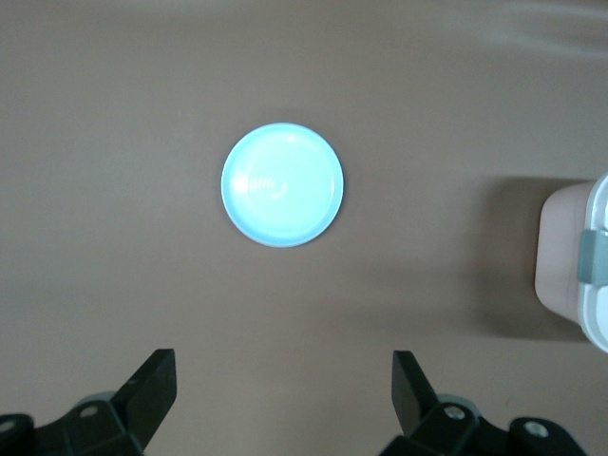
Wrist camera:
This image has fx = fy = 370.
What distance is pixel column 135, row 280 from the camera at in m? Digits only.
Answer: 0.584
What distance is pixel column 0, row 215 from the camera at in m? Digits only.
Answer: 0.581
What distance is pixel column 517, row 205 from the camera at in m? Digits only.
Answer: 0.578
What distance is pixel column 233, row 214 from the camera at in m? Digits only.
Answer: 0.566
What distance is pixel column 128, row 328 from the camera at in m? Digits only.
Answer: 0.588
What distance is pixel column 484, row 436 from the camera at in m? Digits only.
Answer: 0.101
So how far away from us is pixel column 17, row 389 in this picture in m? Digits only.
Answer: 0.592
